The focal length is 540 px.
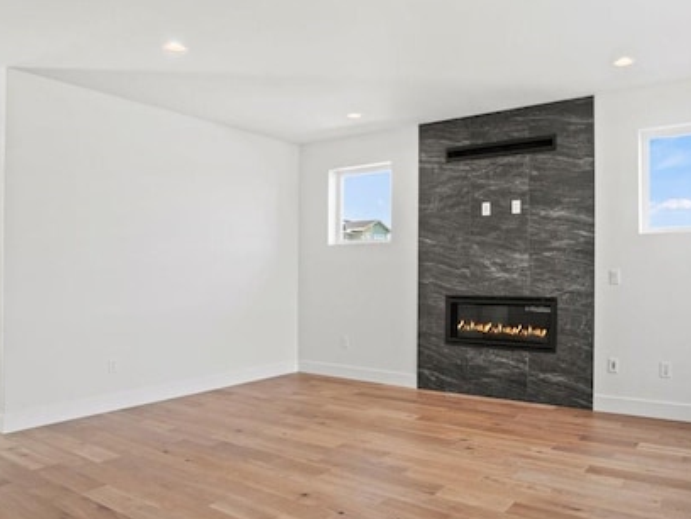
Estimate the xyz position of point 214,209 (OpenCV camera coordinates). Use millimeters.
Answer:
(-1370, -535, 5977)

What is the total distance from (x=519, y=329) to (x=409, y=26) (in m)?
2.96

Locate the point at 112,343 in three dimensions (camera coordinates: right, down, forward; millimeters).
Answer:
(-2042, 749, 5103)

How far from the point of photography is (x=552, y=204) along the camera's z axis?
477 centimetres

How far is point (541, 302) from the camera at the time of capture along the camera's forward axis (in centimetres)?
482

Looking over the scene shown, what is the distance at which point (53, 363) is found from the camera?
4.73 metres

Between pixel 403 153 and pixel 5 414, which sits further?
pixel 403 153

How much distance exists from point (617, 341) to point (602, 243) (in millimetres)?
864

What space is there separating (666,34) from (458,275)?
2858mm

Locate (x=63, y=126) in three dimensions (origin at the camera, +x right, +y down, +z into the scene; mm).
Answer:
(-2311, -1108, 4819)

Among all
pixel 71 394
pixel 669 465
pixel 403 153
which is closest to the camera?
pixel 669 465

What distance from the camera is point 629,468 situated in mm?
3091

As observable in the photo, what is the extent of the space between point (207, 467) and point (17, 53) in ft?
10.5

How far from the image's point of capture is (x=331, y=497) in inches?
115

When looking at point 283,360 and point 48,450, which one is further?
point 283,360

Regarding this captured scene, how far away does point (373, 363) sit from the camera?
607 centimetres

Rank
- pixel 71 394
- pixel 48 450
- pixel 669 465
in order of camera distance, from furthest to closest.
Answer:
pixel 71 394 → pixel 48 450 → pixel 669 465

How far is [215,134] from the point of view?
6004 millimetres

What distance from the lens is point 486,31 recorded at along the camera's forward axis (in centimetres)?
340

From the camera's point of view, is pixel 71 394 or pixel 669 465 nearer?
pixel 669 465

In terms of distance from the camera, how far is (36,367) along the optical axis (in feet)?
15.2

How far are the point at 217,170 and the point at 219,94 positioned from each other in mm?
1203

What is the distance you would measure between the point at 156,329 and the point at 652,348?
4.53 metres
